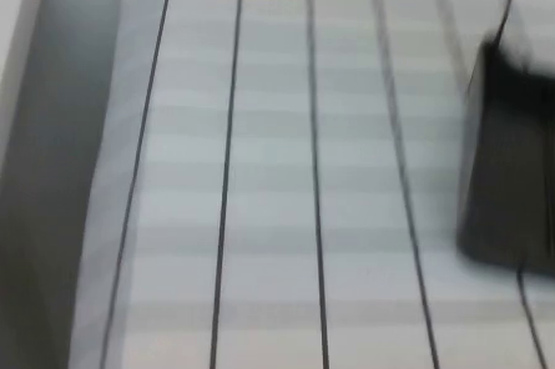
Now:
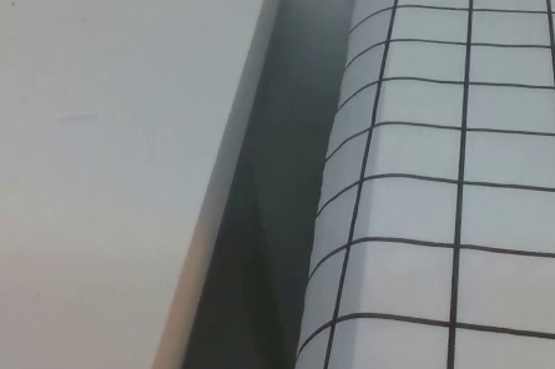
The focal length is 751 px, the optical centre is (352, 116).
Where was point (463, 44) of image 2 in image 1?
[229, 65]
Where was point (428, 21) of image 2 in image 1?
[195, 41]
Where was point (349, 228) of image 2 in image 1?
[111, 282]
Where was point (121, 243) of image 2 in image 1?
out of view
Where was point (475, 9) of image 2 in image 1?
[242, 25]
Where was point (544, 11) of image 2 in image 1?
[306, 28]
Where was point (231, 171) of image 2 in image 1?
out of view
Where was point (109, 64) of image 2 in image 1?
out of view
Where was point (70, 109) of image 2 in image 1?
out of view
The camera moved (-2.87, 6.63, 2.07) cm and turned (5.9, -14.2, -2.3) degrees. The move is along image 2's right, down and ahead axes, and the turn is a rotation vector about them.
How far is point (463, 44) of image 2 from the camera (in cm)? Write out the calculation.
Match in image 1: (229, 65)
Lens distortion: small
Corrected for the turn = (229, 65) rotated by (-5.9, 14.2, 2.3) degrees = (417, 142)
Parallax in y = 142 - 44 = 98 px
Pixels from centre = 142 - 116 = 26 px
Depth = (focal length * move down - pixels from centre * move ahead) / parallax = (751 * 6.63 - 26 * 2.07) / 98 = (4979.13 - 53.82) / 98 = 4925.31 / 98 = 50.3 cm
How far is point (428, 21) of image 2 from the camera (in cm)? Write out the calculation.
Match in image 1: (195, 41)
Lens distortion: small
Corrected for the turn = (195, 41) rotated by (-5.9, 14.2, 2.3) degrees = (385, 117)
Parallax in y = 117 - 21 = 96 px
Pixels from centre = 117 - 116 = 1 px
Depth = (focal length * move down - pixels from centre * move ahead) / parallax = (751 * 6.63 - 1 * 2.07) / 96 = (4979.13 - 2.07) / 96 = 4977.06 / 96 = 51.8 cm
